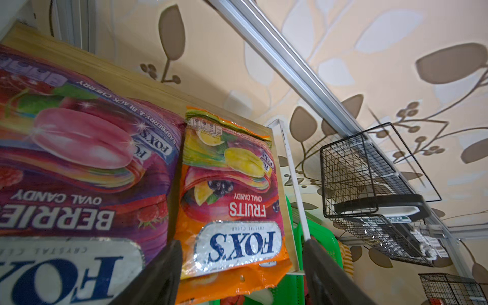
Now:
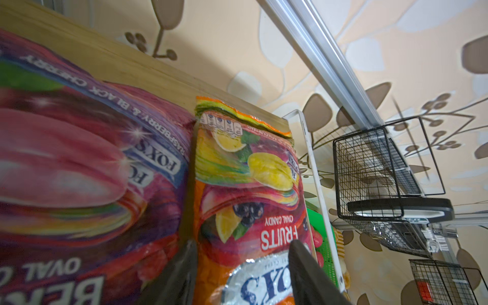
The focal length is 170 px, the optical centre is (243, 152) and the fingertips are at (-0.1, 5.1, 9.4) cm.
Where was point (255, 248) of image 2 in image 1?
[224, 213]
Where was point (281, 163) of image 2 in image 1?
[254, 157]
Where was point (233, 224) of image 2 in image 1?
[207, 194]
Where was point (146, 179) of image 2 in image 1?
[145, 155]
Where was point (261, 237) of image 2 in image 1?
[229, 206]
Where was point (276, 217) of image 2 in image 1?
[245, 194]
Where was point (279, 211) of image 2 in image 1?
[248, 191]
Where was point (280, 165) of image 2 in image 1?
[253, 158]
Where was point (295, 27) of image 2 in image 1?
[271, 55]
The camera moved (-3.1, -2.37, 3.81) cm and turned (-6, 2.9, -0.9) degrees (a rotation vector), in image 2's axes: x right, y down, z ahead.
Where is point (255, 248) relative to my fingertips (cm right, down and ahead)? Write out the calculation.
In image 1: (224, 213)
Lens distortion: small
With the camera's turn undone = (224, 213) rotated by (6, -2.9, 0.9) degrees = (215, 194)
Parallax in y = 194 - 248 = -54 px
Pixels from centre = 194 - 152 = 42 px
Depth = (focal length * move down - pixels from centre * move ahead) / parallax = (170 * (-2.37) - 42 * 3.81) / (-54) = (-402.9 - 160.02) / (-54) = -562.92 / (-54) = 10.4 cm
Right of the camera: about 0.7 cm
Down from the camera: about 5.5 cm
From the fingertips = (right, down, depth) - fingertips = (0.7, 5.5, 10.4) - (-0.1, 5.1, 9.4) = (0.8, 0.4, 1.0) cm
If I closed now, would that point be between the fingertips? maybe
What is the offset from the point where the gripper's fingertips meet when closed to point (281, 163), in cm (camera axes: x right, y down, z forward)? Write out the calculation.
In image 1: (254, 157)
Lens distortion: small
With the camera's turn undone = (254, 157) rotated by (6, -2.9, 0.9) degrees = (245, 139)
Parallax in x = 245 - 281 = -36 px
Pixels from centre = 245 - 243 = 2 px
Depth = (focal length * move right - pixels from centre * move ahead) / parallax = (170 * (-3.1) - 2 * 3.81) / (-36) = (-527 - 7.62) / (-36) = -534.62 / (-36) = 14.9 cm
Right of the camera = (x - centre x) * depth / focal length = (281 - 243) * 14.9 / 170 = 3.3 cm
Down from the camera = (y - centre y) * depth / focal length = (163 - 152) * 14.9 / 170 = 1.0 cm
From the fingertips = (right, down, depth) - fingertips = (3.3, 1.0, 14.9) - (-0.1, 5.1, 9.4) = (3.4, -4.1, 5.5) cm
If I closed now, would that point be between the fingertips? no
